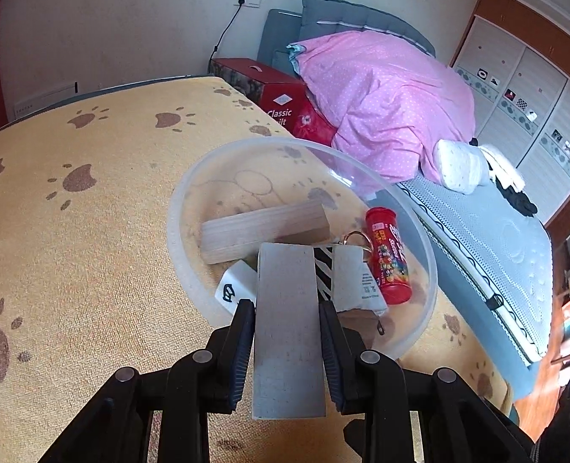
Query: Need depth of the point at (162,153) from the camera.
Result: 9.7 inches
Query: Distance of the point at (255,246) from the lens?
Result: 6.7 inches
Query: The point at (448,215) nearer to the lens than the point at (153,406)? Answer yes or no.
Result: No
Query: distance from camera to the point at (465,80)?
Result: 96.2 inches
Query: Work out how far the point at (219,201) is from the camera's viewpoint.
Result: 8.9 inches
